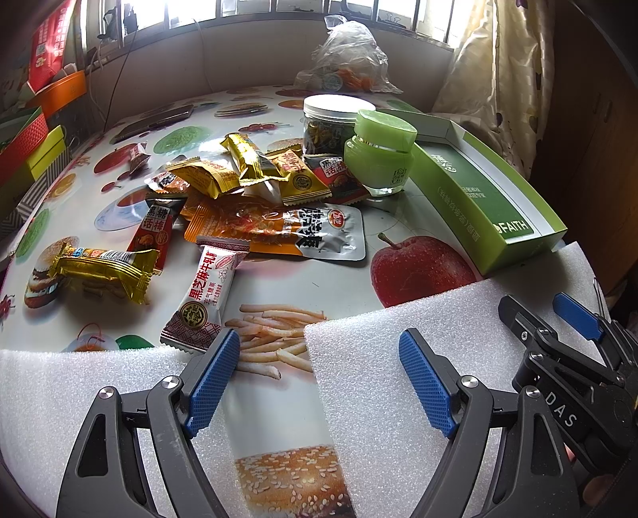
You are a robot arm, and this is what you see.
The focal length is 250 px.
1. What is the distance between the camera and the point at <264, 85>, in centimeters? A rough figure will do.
The point at <264, 85> sits about 50 cm away.
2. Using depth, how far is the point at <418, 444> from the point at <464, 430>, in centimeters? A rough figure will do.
Just about 6 cm.
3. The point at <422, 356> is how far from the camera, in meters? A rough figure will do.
0.09 m, roughly.
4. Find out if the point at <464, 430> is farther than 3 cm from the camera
Yep
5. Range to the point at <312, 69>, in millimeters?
The point at <312, 69> sits about 426 mm away.
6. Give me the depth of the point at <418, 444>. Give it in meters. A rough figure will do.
That's 0.09 m.
